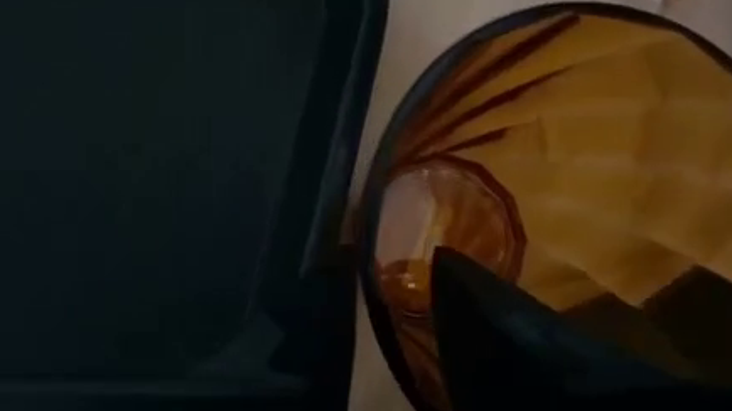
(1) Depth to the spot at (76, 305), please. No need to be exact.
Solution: 7 inches.
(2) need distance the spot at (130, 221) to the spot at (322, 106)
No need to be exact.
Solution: 3 inches.
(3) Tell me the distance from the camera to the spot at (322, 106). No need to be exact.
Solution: 8 inches.
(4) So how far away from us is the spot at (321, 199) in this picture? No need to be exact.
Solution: 7 inches.
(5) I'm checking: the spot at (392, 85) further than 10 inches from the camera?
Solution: No.
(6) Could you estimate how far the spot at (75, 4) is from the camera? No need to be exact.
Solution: 8 inches.
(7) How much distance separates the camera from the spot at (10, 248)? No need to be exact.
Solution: 7 inches.
